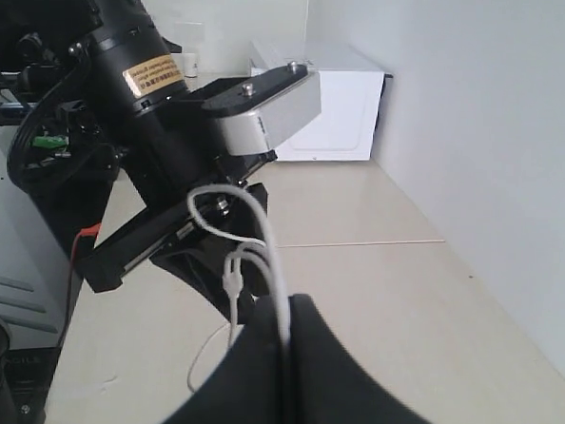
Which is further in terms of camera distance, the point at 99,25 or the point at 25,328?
the point at 25,328

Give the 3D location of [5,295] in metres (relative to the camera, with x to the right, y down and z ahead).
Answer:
(-0.803, 0.241, 1.367)

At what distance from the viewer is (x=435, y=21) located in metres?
1.044

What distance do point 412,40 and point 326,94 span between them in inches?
9.59

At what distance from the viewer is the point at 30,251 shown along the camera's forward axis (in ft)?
4.349

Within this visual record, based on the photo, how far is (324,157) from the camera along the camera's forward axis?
131.8cm

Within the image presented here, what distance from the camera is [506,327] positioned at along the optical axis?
31.20 inches

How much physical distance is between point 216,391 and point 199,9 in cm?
219.2

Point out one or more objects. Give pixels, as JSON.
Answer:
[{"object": "screw-topped silver block", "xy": [263, 113]}, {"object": "gold label", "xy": [151, 75]}]

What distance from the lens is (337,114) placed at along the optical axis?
1262mm

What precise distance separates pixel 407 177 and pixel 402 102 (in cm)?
19.4

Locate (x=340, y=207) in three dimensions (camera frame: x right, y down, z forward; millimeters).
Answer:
(139, -10, 1112)

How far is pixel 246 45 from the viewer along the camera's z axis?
7.009ft

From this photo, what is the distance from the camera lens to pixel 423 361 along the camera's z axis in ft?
2.338

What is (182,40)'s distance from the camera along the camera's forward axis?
2.087 m

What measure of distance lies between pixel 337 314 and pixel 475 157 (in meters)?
0.409

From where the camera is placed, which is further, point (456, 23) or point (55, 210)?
point (55, 210)

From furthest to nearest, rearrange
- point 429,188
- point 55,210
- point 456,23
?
point 55,210 > point 429,188 > point 456,23
